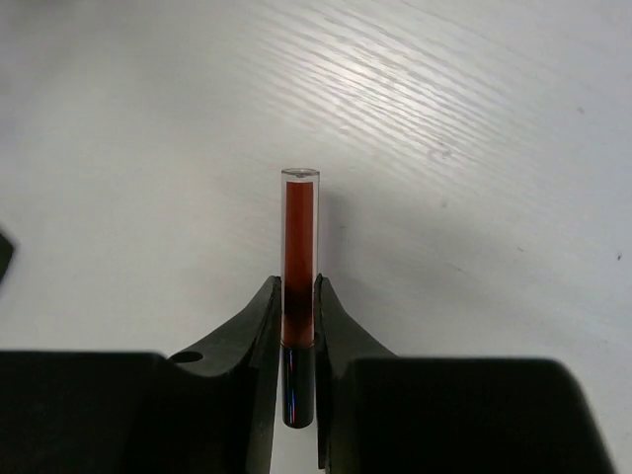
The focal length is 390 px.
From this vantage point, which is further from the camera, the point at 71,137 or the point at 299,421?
the point at 71,137

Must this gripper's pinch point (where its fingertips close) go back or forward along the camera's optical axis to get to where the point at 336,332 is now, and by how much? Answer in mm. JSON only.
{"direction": "back", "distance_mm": 58}

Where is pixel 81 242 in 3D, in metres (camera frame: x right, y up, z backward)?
(-0.127, 0.000, -0.208)

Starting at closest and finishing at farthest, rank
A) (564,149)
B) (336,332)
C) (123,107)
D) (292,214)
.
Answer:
(336,332) < (292,214) < (564,149) < (123,107)

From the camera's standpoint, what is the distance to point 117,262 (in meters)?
0.21

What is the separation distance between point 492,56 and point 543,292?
109 millimetres

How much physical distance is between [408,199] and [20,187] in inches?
8.04

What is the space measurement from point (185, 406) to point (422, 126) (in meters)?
0.16

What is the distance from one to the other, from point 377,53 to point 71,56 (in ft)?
0.49

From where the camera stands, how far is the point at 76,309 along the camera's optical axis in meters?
0.22

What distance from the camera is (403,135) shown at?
175mm

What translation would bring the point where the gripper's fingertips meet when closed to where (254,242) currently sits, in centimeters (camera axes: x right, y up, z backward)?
(-2.5, 1.7, -4.5)

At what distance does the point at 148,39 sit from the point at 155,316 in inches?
5.52

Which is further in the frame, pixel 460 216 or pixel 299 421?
pixel 460 216

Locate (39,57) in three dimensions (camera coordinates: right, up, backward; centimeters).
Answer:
(-13.7, 9.2, -19.0)

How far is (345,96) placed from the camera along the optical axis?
0.573ft

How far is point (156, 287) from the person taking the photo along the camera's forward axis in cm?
20.7

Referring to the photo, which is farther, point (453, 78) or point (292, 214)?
point (453, 78)

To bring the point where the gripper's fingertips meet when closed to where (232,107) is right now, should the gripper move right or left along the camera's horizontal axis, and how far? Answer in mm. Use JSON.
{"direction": "left", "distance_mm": 33}

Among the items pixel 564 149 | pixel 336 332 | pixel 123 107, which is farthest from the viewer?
pixel 123 107

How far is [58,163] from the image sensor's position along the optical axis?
20.0cm

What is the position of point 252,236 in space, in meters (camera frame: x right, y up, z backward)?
(-0.032, 0.003, -0.194)

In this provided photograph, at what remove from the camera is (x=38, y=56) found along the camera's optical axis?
190 mm

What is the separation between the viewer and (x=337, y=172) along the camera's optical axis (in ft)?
0.60

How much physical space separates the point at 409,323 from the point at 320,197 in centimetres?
7.6

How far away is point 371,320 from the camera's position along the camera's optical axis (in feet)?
0.64

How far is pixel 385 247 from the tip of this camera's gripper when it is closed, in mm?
56
